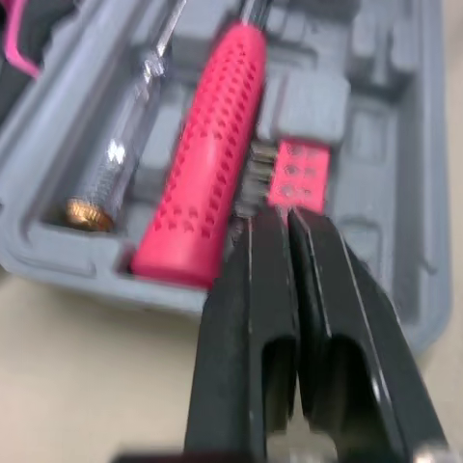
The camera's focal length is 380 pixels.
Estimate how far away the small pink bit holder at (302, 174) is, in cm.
11.1
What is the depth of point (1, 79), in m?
0.12
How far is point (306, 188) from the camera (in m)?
0.11
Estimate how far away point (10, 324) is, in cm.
11.2
